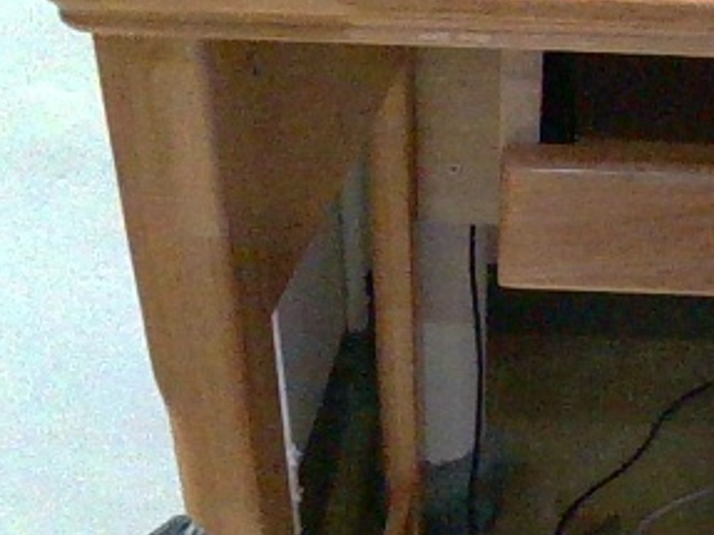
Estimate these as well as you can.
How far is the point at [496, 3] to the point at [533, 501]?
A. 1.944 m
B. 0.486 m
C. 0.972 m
C.
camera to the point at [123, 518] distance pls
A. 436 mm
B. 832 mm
B.
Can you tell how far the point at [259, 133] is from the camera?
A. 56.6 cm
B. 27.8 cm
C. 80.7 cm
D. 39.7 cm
D.
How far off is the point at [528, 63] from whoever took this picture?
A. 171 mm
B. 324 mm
B.
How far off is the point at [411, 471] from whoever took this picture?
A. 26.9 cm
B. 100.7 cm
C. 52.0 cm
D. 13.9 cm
B.
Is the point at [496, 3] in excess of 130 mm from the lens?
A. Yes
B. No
A.
